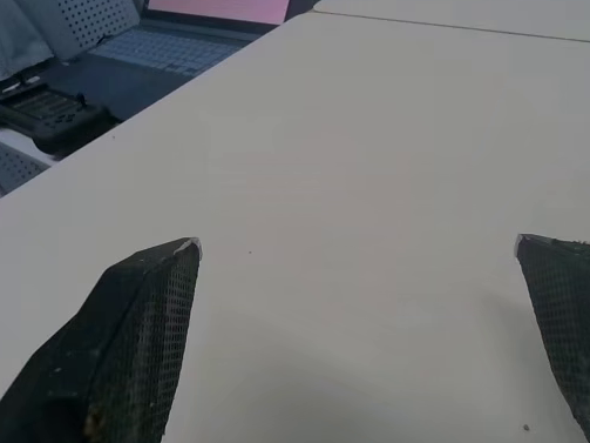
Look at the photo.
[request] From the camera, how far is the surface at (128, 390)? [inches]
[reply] Somewhere near 2.7 inches.
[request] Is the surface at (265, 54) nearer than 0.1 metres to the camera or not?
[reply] no
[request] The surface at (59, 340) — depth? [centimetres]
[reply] The camera is 6.5 centimetres from the surface at (59, 340).
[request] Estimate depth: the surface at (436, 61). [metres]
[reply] Close to 0.236 metres.
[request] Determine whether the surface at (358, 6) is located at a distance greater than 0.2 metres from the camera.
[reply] yes
